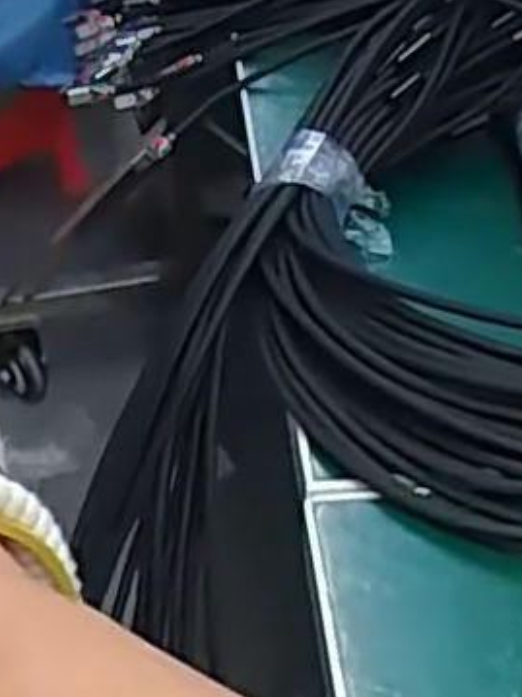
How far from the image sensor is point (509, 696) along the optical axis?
0.291 meters

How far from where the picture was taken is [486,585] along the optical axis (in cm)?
31.4

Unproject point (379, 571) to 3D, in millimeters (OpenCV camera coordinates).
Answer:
(32, 59, 321)

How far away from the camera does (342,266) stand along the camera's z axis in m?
0.371

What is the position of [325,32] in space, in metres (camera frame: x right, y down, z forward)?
(0.032, -0.156, 0.548)

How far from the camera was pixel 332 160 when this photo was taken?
1.373 feet

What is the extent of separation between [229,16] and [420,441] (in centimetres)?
31.9

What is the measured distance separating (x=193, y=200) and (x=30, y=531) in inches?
47.67

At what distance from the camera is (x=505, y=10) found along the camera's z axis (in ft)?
1.473

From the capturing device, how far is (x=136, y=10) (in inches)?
23.38

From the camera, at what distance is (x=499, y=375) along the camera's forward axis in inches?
13.30

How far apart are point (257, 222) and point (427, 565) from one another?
5.33 inches

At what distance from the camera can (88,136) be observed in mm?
1826

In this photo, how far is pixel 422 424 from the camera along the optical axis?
34.2cm

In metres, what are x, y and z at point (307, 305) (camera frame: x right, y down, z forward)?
(0.015, -0.014, 0.372)
